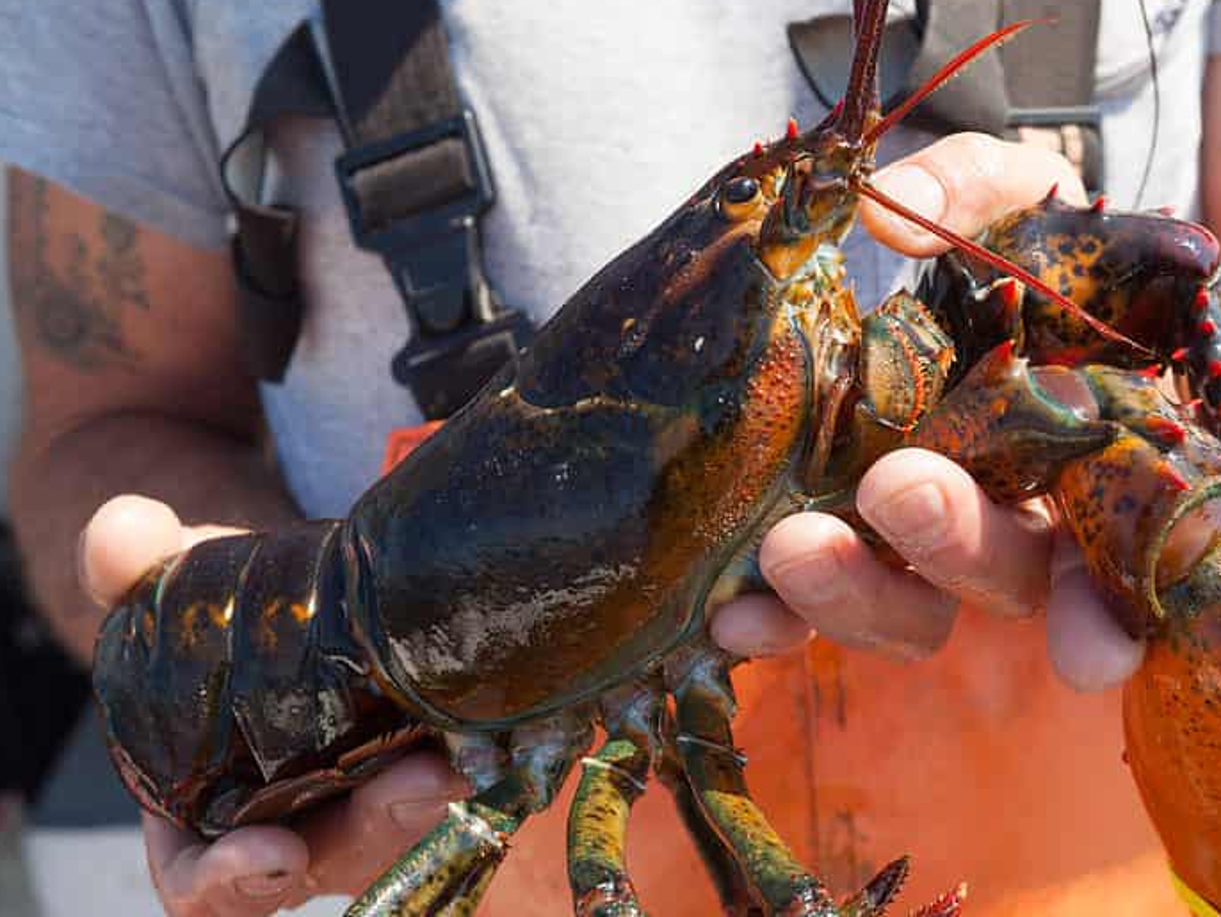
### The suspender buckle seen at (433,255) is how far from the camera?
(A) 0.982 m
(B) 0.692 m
(B)

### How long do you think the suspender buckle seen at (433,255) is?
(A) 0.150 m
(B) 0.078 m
(B)

